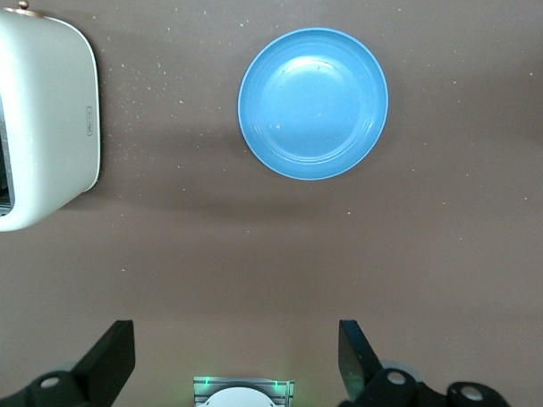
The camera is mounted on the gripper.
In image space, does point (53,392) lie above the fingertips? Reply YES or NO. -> NO.
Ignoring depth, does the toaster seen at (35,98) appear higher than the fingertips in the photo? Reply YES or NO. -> YES.
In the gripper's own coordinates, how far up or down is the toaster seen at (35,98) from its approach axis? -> It's 14.1 centimeters up.
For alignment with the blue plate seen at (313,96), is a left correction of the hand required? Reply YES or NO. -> NO
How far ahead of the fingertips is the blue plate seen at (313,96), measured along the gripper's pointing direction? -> 32.3 centimeters from the fingertips.
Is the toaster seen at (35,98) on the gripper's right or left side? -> I'm going with left.
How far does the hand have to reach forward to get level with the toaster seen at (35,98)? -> Something like 18.2 centimeters.
